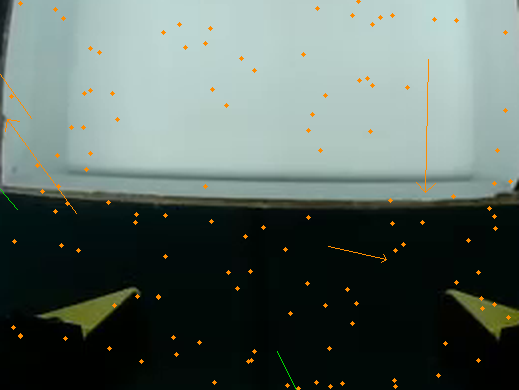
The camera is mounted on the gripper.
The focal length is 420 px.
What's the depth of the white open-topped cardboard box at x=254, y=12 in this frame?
Approximately 33.5 cm
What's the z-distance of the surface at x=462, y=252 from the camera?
Approximately 34.5 cm
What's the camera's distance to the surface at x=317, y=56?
Approximately 33.5 cm
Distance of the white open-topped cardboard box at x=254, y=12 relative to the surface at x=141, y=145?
Approximately 15.2 cm
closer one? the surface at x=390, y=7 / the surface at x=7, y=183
The surface at x=7, y=183
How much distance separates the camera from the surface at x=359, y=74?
Approximately 33.3 cm
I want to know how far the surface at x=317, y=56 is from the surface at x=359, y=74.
Approximately 3.8 cm
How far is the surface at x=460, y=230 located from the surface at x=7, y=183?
Approximately 37.5 cm
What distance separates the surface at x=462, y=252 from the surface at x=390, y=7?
Approximately 22.9 cm
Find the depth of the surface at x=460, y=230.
Approximately 34.3 cm
